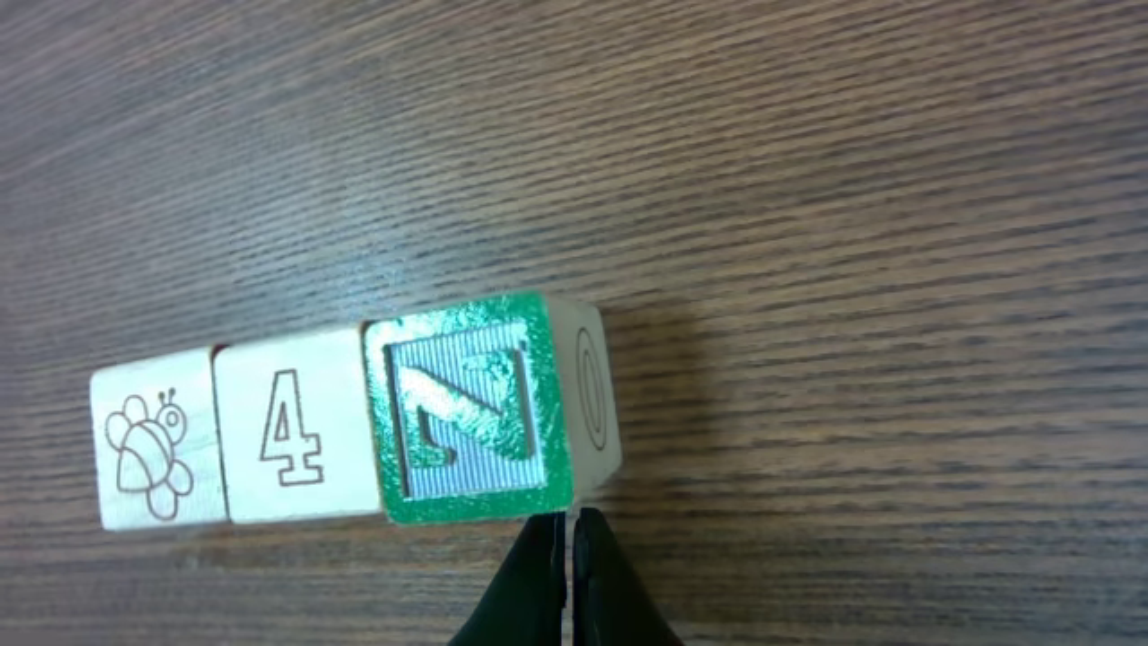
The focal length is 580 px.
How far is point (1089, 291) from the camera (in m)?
0.085
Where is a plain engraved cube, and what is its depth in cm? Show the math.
Pixel: (153, 393)
Edges: (150, 360), (164, 525)
Size in the image = sqrt((164 - 150)^2 + (525 - 360)^2) = 166 px
Actual size: about 2.9 cm
Depth = focal length * actual size / size in the image = 580 * 2.9 / 166 = 10.1 cm
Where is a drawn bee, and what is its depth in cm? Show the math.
Pixel: (146, 436)
Edges: (141, 397), (162, 519)
Size in the image = sqrt((162 - 141)^2 + (519 - 397)^2) = 124 px
Actual size: about 2.2 cm
Depth = focal length * actual size / size in the image = 580 * 2.2 / 124 = 10.3 cm
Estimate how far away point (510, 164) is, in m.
0.115
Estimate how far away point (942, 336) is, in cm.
9.1
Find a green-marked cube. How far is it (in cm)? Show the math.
Pixel: (488, 368)
Edges: (477, 301), (509, 516)
Size in the image = sqrt((509 - 477)^2 + (516 - 301)^2) = 217 px
Actual size: about 3.0 cm
Depth = focal length * actual size / size in the image = 580 * 3.0 / 217 = 8.0 cm
